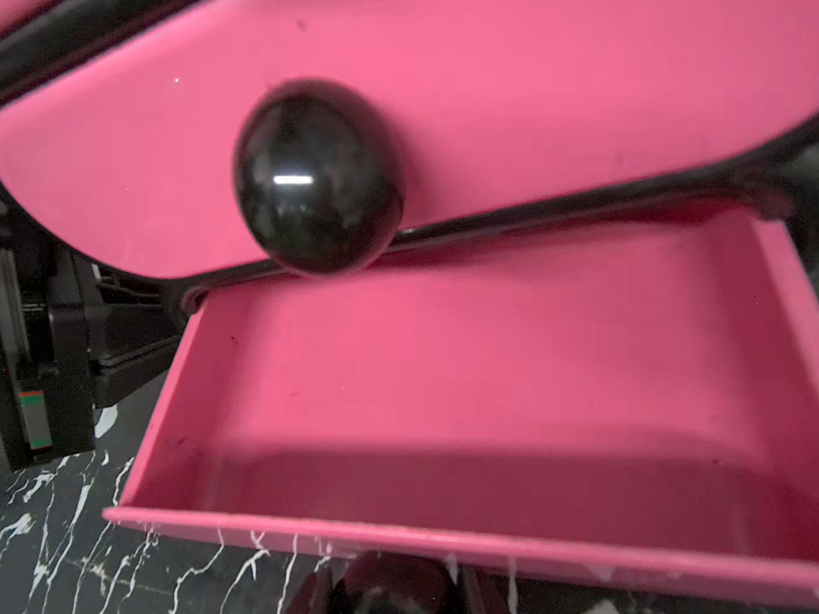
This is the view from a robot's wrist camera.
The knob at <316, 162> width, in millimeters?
30 mm

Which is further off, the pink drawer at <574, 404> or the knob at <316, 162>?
the pink drawer

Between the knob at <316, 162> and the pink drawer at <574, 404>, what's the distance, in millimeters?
89 mm

